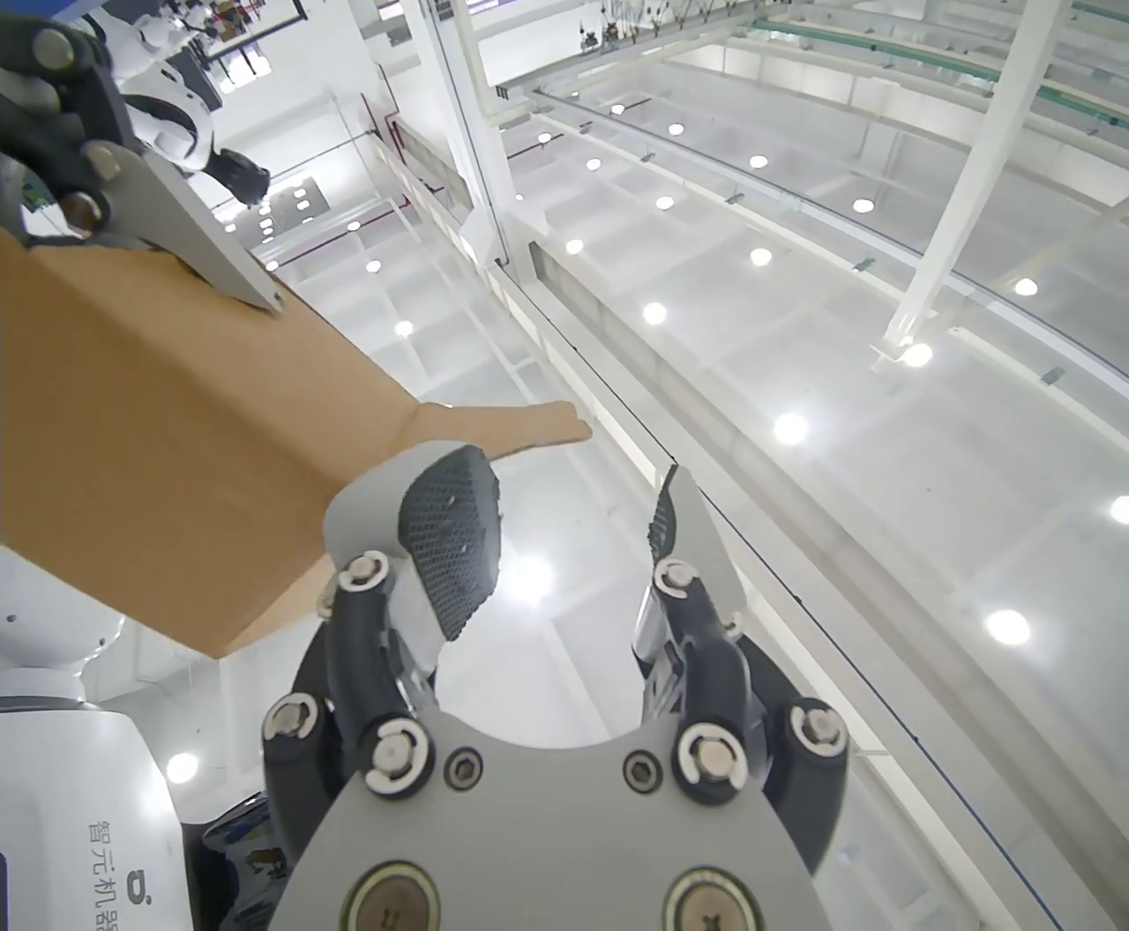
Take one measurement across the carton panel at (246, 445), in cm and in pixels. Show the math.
Physical size ≈ 10.7 cm
Edge pixels: (165, 634), (307, 304)
Size in the image = √((307 − 165)² + (634 − 304)²) = 359 px
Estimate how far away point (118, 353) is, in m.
0.077
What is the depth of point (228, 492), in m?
0.092
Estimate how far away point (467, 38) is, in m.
4.758
